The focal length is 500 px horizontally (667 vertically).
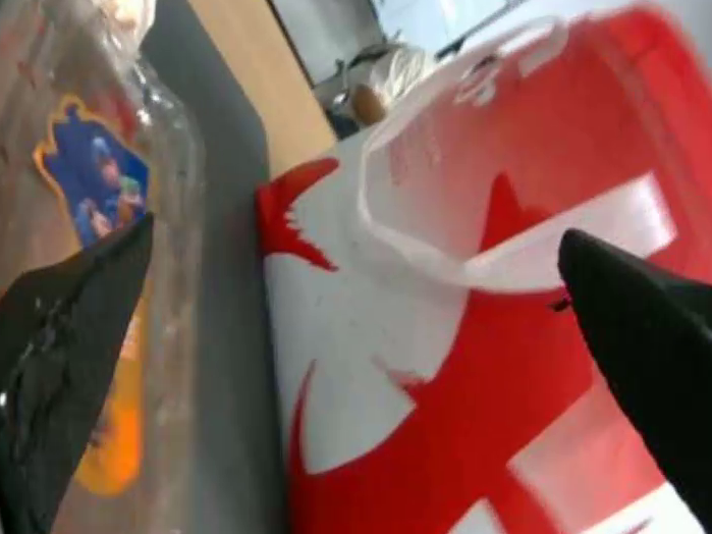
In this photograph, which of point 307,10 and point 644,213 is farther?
point 307,10

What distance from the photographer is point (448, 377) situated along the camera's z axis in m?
0.261

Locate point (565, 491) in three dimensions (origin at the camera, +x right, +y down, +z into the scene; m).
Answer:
(0.097, 0.078, 0.242)

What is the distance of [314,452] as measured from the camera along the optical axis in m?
0.296

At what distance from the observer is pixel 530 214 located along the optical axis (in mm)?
252

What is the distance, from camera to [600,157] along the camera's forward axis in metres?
0.238

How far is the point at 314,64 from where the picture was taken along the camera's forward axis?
11.385 ft

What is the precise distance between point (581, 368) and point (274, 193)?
0.261 meters

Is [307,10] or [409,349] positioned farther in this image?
[307,10]

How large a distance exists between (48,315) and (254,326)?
27.6cm

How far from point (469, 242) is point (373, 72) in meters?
2.029

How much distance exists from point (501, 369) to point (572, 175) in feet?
0.255

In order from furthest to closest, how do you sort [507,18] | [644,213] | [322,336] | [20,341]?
[507,18], [322,336], [644,213], [20,341]

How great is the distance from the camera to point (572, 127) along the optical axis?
9.87 inches

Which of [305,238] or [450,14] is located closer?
[305,238]

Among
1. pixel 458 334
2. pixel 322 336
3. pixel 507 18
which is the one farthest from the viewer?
pixel 507 18

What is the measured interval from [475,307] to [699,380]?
174 mm

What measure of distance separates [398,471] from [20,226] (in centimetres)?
19.7

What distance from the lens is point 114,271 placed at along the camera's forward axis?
9.6cm

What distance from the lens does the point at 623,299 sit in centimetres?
10.2

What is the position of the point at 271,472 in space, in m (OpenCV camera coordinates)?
(-0.053, 0.096, 0.312)

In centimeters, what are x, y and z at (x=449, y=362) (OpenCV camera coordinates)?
(4.8, 3.6, 26.1)

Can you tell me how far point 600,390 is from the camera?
23.6cm
